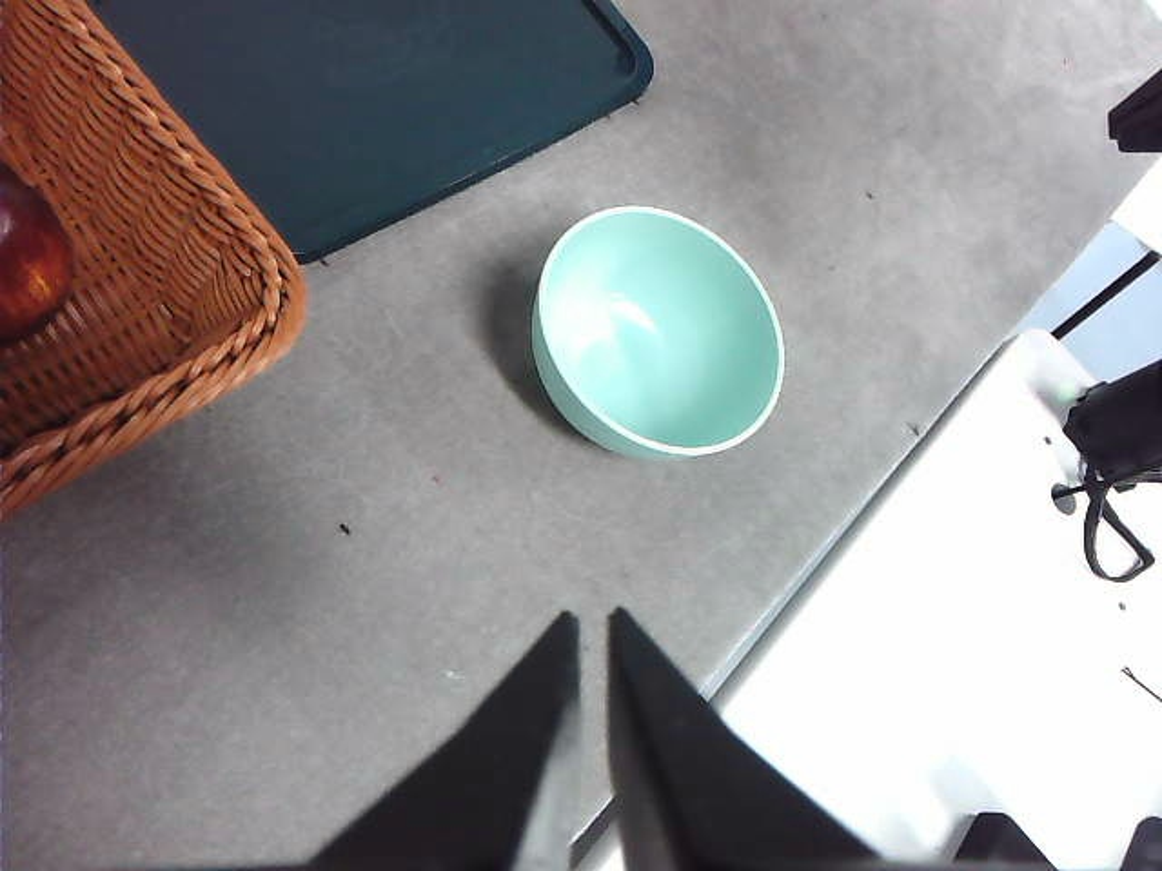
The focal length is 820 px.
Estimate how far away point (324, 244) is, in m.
0.365
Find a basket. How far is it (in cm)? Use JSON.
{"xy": [164, 309], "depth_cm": 32.5}
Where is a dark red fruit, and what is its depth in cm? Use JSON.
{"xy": [24, 254], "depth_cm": 26.4}
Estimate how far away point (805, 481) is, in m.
0.433
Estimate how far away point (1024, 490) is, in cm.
49.4
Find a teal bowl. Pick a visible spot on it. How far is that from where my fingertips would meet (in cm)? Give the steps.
Where the fingertips would meet: pixel (601, 634), depth: about 12.3 cm
Teal bowl: pixel (658, 332), depth: about 42.4 cm
Ahead = object depth - fingertip depth = 42.4 - 12.3 = 30.1 cm
Right of the fingertips: about 3.2 cm
Down from the fingertips: about -8.3 cm
Distance = sqrt(ahead^2 + right^2 + down^2) = sqrt(30.1^2 + 3.2^2 + (-8.3)^2) = 31.4 cm
